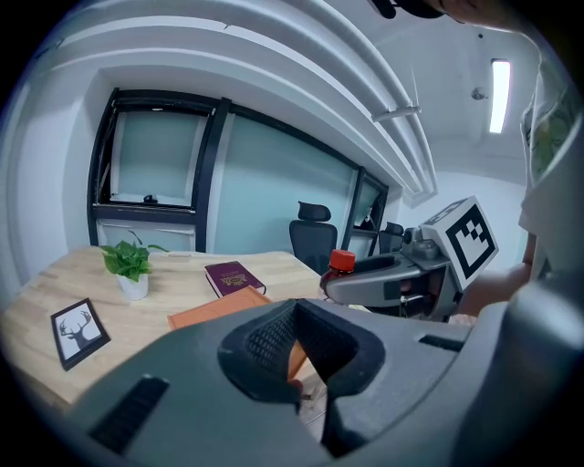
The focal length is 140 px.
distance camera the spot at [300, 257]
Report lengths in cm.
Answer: 100.5 cm
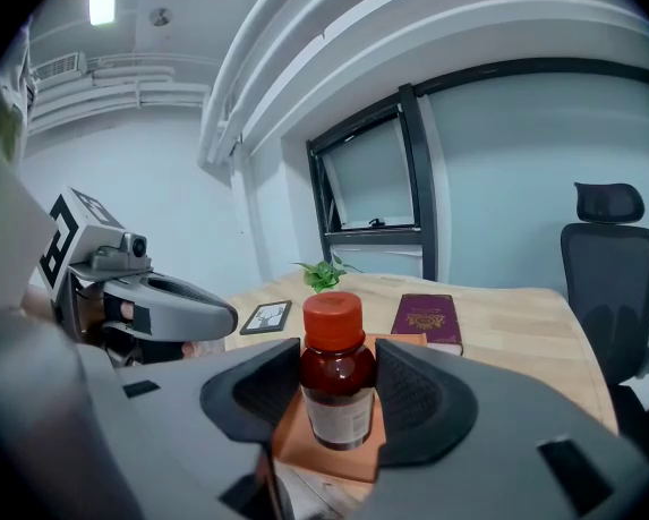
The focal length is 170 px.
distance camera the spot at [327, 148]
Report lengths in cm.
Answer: 126.5 cm
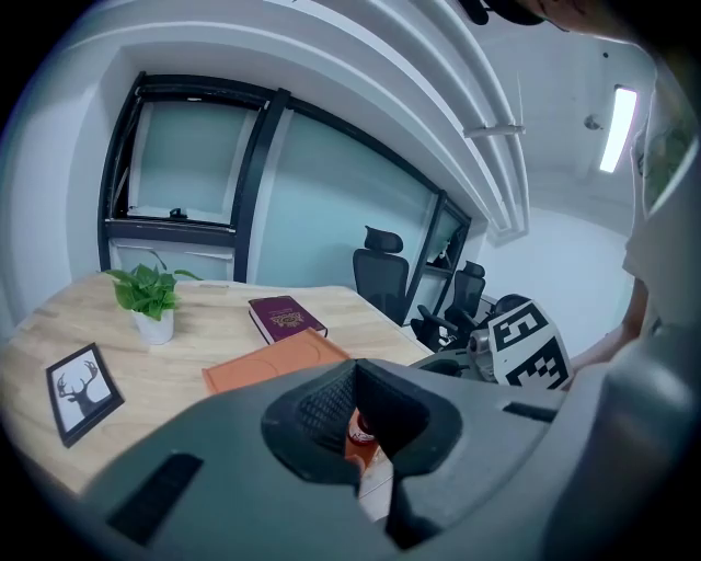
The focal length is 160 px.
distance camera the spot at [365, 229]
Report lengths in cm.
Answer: 132.5 cm
